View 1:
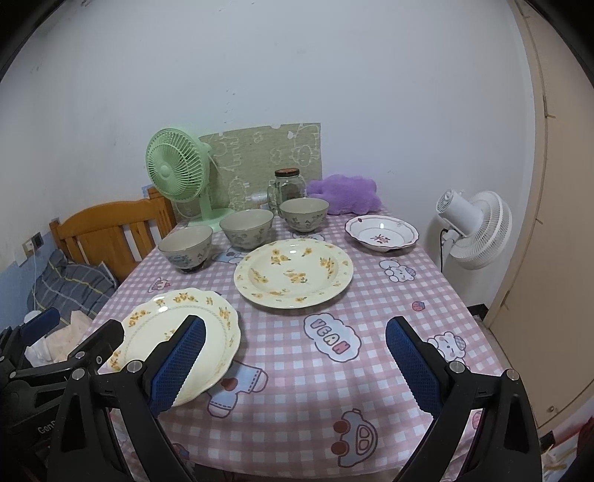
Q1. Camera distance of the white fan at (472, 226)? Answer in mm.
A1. 567 mm, roughly.

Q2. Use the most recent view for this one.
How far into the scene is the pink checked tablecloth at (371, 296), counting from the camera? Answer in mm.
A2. Looks like 359 mm.

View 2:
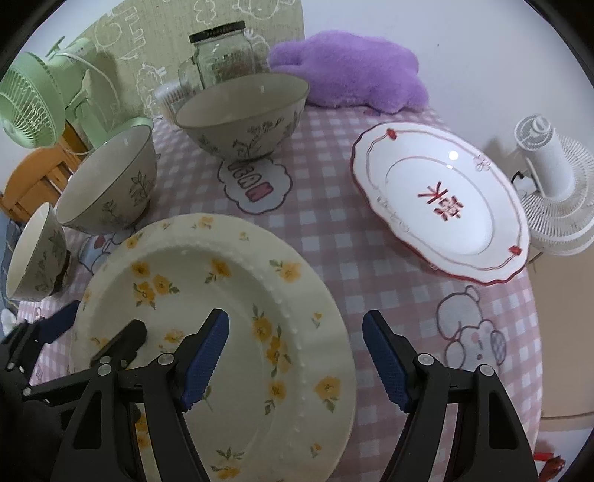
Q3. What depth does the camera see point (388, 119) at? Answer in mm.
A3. I'd estimate 243 mm.

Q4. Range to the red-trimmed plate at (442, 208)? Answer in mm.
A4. 165 mm, roughly.

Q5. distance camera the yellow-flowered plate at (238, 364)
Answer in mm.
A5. Somewhere near 120 mm.

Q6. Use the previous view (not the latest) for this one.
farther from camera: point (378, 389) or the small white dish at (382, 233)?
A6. The small white dish at (382, 233) sits farther back.

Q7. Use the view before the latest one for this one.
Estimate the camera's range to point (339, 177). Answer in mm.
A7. Maybe 667 mm.

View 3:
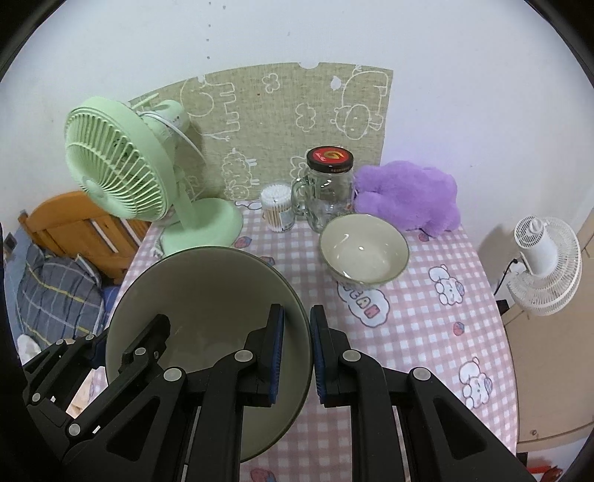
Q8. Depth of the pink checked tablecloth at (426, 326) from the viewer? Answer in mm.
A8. 286 mm or so.

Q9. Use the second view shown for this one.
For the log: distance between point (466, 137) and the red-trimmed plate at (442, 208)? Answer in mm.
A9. Straight line: 392 mm.

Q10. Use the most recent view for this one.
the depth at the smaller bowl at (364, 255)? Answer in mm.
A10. Depth: 346 mm.

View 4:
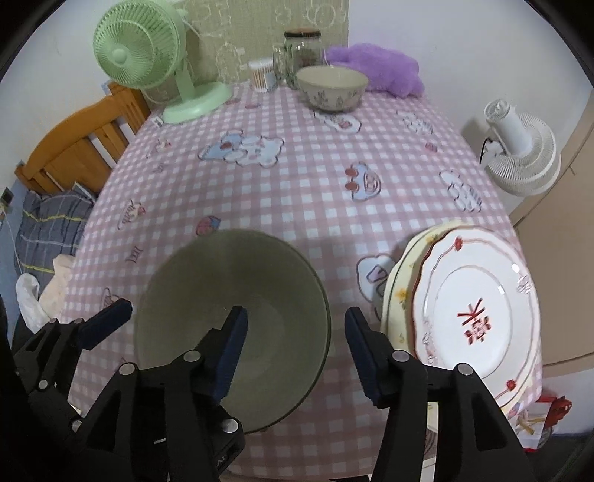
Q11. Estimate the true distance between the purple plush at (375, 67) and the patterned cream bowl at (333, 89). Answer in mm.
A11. I get 196 mm.

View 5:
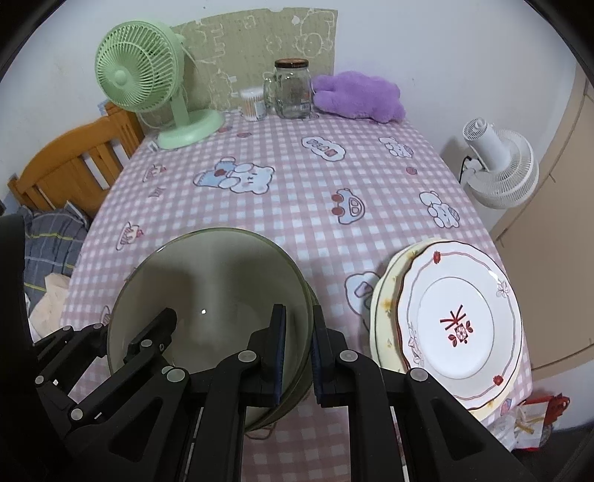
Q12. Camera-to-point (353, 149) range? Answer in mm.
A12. The depth is 384 mm.

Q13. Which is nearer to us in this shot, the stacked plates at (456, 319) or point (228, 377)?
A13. Point (228, 377) sits closer.

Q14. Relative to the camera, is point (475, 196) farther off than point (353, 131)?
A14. Yes

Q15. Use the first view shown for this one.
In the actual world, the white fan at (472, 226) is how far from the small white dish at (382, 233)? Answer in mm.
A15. Around 351 mm, point to point.

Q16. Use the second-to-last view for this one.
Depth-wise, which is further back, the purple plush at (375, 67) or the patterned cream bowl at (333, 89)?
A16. The purple plush is the more distant one.

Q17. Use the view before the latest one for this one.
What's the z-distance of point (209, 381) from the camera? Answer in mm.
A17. Close to 68 mm.

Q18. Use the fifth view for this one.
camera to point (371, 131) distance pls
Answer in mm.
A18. I'd say 430 mm.

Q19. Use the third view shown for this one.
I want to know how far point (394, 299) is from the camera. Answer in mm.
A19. Close to 319 mm.

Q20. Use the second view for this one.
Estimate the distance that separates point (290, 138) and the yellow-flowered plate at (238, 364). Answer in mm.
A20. Straight line: 223 mm.

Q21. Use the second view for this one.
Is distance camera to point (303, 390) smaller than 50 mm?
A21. No

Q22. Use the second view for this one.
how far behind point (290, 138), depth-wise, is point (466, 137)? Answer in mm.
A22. My estimate is 126 mm.

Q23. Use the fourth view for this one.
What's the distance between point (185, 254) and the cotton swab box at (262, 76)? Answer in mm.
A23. It comes to 427 mm.

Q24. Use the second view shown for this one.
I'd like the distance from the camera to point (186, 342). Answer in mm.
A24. It's 82 mm away.

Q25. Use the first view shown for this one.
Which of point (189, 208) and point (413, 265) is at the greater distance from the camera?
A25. The farther one is point (189, 208).

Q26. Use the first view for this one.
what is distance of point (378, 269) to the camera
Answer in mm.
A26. The camera is 427 mm from point (378, 269).

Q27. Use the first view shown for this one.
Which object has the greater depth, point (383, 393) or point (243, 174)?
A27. It would be point (243, 174).

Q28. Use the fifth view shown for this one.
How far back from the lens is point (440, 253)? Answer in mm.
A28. It's 205 mm away.

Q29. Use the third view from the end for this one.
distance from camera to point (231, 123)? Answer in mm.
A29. 354 mm from the camera.

